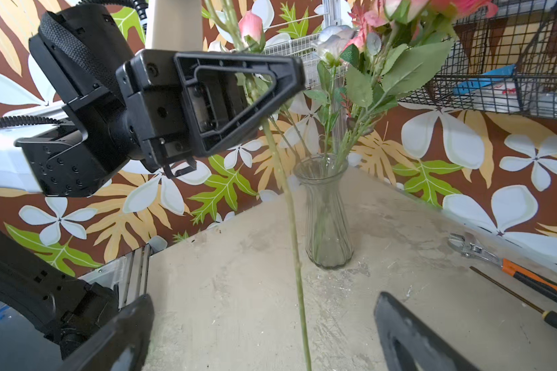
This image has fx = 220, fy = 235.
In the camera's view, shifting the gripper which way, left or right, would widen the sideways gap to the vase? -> left
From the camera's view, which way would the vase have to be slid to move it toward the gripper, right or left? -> left
